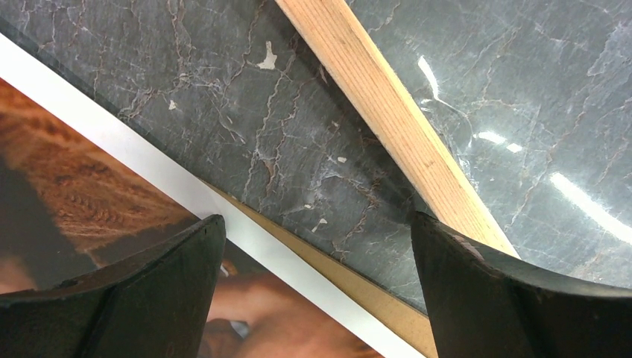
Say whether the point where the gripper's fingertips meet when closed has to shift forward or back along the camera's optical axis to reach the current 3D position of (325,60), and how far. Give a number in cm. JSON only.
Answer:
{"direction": "back", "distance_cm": 3.2}

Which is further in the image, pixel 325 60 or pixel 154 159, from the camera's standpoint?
pixel 154 159

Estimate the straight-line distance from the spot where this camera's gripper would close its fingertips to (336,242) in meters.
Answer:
0.017

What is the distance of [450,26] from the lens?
4.90 inches

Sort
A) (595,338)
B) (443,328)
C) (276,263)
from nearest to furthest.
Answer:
(595,338) < (443,328) < (276,263)

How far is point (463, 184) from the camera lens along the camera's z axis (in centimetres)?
12.7

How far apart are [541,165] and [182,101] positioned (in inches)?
6.27

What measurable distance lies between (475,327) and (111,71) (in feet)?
0.534

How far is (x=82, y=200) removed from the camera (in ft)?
0.490

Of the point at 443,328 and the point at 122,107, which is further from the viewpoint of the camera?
the point at 122,107

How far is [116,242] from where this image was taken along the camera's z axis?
156 mm

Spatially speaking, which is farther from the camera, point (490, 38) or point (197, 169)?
point (197, 169)

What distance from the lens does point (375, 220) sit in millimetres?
152

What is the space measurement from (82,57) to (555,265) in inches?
9.27

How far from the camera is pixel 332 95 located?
0.441 ft

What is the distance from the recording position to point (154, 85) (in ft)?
0.443

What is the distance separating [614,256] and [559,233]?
0.103ft

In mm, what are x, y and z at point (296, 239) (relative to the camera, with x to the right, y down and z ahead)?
(-11, 28, 154)

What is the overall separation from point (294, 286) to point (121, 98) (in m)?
0.117

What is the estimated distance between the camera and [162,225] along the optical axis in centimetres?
15.3

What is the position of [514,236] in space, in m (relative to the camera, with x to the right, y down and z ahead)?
(0.093, 0.027, 0.153)

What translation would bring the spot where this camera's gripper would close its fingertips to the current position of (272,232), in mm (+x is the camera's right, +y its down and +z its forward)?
(-21, 6, 4)

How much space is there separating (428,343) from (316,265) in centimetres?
7.6

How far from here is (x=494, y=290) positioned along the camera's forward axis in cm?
7.8

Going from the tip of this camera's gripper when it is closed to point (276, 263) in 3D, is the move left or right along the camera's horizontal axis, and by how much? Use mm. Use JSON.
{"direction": "left", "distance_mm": 20}

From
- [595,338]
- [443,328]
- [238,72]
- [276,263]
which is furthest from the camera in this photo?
[276,263]

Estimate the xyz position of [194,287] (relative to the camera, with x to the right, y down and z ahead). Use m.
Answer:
(-0.044, 0.037, 0.112)
